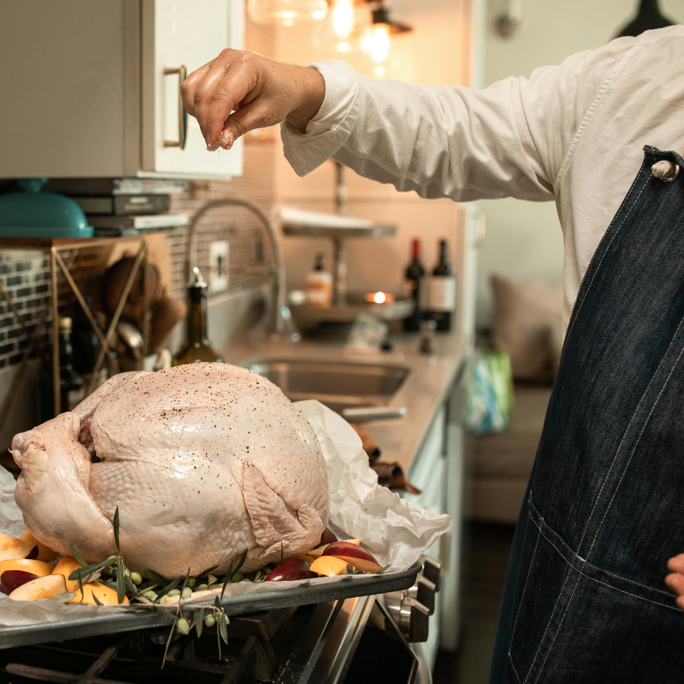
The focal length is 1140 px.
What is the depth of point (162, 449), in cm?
114.0
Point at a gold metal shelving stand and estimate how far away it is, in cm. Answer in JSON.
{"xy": [54, 309], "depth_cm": 154.4}
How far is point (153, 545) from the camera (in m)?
1.12
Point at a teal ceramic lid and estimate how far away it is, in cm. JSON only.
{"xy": [33, 215], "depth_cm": 152.7}
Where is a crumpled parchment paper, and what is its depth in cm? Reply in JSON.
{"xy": [3, 515], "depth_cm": 127.7}
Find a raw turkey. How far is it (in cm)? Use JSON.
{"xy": [177, 471], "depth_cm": 112.4}
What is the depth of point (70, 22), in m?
1.46
